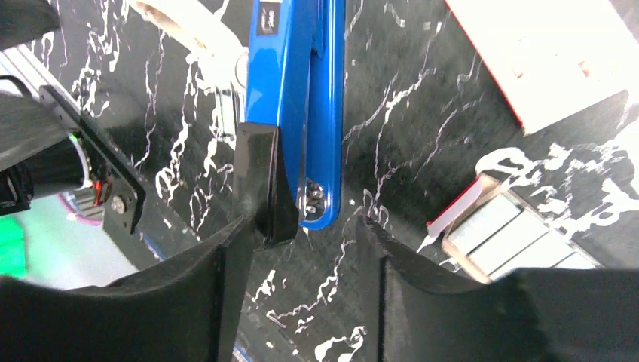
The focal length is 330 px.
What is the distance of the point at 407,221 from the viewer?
0.590ft

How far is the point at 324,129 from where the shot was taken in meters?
0.179

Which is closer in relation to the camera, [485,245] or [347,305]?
[485,245]

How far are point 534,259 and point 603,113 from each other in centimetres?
6.6

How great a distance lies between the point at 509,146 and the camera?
0.472 ft

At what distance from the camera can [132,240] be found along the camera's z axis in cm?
36.3

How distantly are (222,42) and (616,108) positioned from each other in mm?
180

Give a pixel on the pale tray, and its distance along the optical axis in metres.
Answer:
(462, 256), 0.161 metres

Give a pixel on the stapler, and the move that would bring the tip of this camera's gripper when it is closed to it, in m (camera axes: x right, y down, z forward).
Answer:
(297, 90), offset (-0.003, -0.061, 0.002)

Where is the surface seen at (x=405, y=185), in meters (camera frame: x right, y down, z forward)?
(0.045, 0.001, 0.175)

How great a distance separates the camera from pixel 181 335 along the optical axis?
7.4 centimetres

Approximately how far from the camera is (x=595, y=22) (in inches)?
4.22

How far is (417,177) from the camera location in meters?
0.170

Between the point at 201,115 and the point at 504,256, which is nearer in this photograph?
the point at 504,256

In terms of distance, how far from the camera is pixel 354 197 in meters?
0.194

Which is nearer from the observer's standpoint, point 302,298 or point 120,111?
point 302,298

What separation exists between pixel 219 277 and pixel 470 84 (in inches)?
5.15

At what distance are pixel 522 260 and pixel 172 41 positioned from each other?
0.263 m

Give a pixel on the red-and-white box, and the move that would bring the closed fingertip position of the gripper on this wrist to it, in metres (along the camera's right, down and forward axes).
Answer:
[557,68], offset (0.093, -0.059, -0.034)

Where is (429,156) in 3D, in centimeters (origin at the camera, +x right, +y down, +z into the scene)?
(5.5, -1.4, 16.4)
